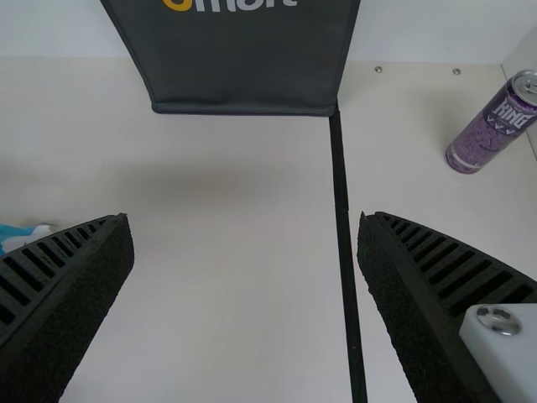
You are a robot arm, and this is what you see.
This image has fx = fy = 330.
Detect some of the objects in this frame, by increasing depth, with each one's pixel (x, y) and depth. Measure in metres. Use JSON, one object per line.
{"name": "purple beverage can", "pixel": [513, 110], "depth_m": 0.378}
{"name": "blue and white packet", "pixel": [11, 238], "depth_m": 0.433}
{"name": "black fabric bin", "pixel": [276, 57], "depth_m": 0.442}

